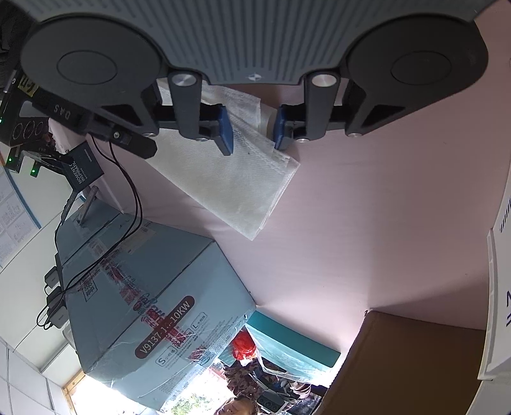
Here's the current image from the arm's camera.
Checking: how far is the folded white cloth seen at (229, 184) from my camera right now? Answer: 18.0 cm.
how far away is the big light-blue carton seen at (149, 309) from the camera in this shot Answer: 27.4 cm.
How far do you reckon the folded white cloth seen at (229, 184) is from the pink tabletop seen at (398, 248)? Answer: 14.0 cm.
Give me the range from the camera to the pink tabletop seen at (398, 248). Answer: 15.9 cm.
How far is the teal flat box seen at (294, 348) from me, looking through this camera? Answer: 38.8 cm.
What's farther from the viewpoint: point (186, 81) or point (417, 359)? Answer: Point (417, 359).
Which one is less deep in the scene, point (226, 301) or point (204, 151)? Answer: Point (204, 151).
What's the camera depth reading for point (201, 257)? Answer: 33.2 cm.
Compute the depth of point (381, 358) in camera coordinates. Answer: 17.1 cm.
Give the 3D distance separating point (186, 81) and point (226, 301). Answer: 36.1 cm.
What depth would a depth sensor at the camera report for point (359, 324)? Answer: 25.9 cm.
